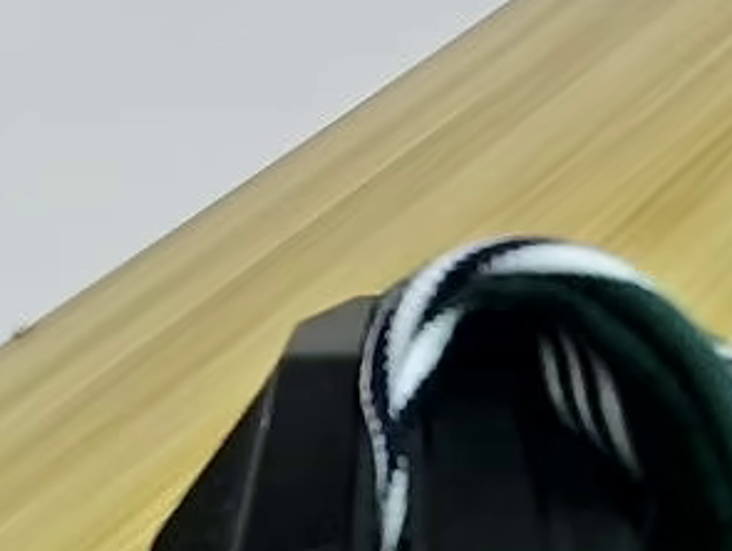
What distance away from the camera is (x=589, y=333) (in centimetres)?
6.5

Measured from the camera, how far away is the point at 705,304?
1.091ft

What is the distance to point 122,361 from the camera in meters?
0.588

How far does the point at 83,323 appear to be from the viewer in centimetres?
68.2
